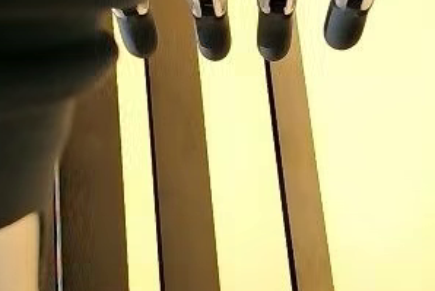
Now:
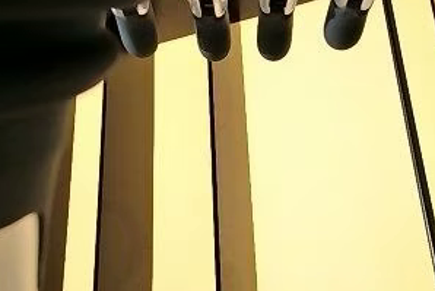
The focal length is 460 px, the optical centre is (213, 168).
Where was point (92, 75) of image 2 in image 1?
on the gripper
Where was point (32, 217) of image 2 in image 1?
on the gripper
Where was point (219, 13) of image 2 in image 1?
on the gripper
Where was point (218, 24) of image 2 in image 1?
on the gripper
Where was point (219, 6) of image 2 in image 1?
on the gripper
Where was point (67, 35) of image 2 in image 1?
on the gripper
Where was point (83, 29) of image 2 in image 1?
on the gripper
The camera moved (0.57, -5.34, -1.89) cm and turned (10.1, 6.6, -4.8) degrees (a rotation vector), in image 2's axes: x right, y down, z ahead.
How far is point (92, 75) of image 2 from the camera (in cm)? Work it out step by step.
Same point in image 1: it moves with the camera, so can't triangulate
Depth by eye ~ 6.5 cm
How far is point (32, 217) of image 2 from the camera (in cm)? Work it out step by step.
Same point in image 1: it moves with the camera, so can't triangulate
Depth by eye ~ 7.1 cm
